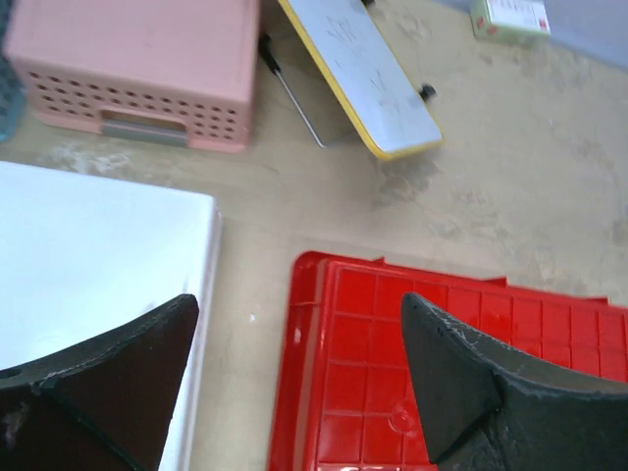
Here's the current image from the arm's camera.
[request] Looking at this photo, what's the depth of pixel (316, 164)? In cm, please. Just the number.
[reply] 44.2
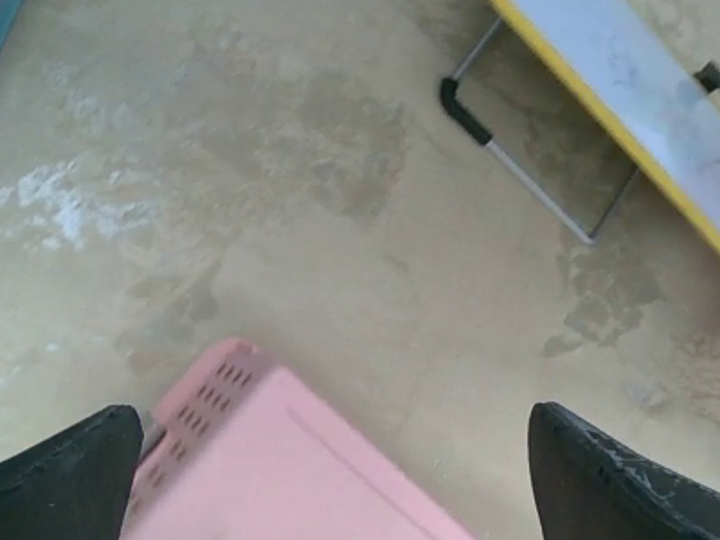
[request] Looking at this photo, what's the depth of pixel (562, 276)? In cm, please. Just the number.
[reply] 48.0
